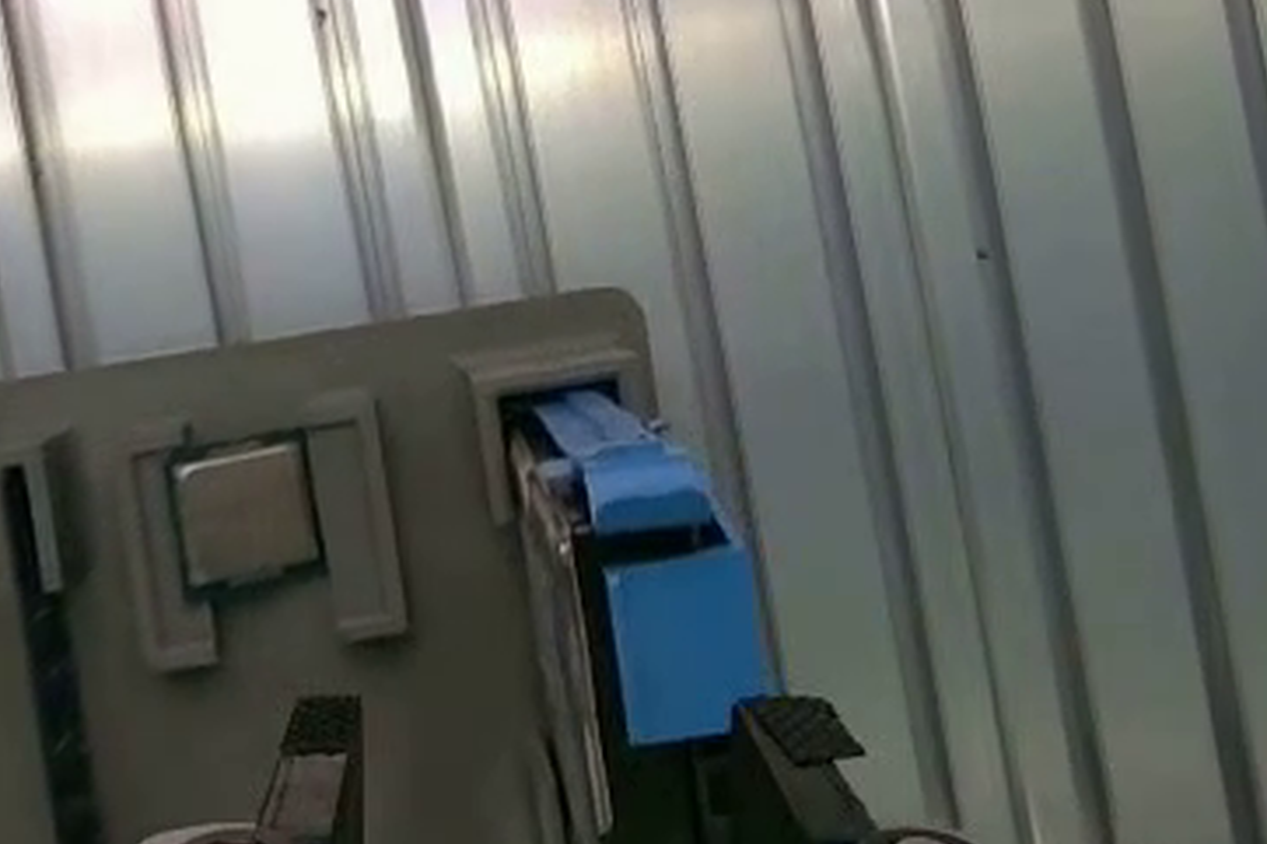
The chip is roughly 1.3 inches across.
